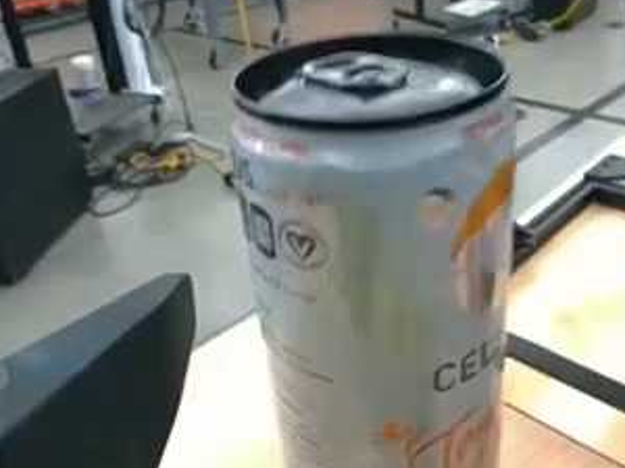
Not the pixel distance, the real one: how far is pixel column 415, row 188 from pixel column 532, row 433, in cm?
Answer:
Approximately 16.2 cm.
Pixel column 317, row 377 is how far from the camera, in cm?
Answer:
About 14.1 cm.
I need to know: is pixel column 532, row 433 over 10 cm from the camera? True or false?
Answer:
True.
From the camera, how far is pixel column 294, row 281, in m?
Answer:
I'd estimate 0.131 m.
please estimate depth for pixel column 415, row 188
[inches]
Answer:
Maybe 4.5 in.
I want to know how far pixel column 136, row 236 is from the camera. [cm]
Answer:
I'd say 247.7 cm.
